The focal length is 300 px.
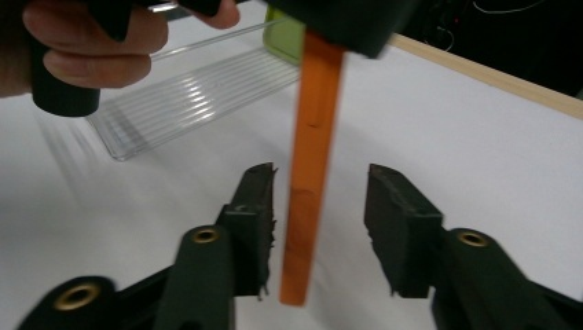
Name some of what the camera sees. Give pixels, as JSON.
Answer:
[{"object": "blurred clear tray", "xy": [193, 101]}]

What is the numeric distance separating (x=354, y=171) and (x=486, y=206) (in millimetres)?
98

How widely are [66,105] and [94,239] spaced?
0.289ft

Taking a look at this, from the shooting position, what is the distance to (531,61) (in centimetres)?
113.4

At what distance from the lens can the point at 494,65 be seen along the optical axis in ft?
4.214

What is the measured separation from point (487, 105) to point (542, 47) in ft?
3.664

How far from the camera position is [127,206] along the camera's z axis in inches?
8.45

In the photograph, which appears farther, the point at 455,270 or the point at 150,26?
the point at 150,26

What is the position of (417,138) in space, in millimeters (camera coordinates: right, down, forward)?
(114, -24, 270)

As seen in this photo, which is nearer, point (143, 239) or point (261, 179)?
point (261, 179)

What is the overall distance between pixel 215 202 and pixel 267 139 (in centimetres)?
7.9

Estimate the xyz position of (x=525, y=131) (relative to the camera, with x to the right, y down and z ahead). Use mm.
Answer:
(220, -32, 278)

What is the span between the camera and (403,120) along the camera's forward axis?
11.36 inches

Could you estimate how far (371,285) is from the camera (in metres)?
0.175

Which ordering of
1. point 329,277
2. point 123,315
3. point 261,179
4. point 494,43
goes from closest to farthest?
point 123,315, point 261,179, point 329,277, point 494,43

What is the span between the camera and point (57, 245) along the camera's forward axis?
0.193m

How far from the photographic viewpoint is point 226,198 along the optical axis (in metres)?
0.220

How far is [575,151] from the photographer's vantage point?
257 millimetres
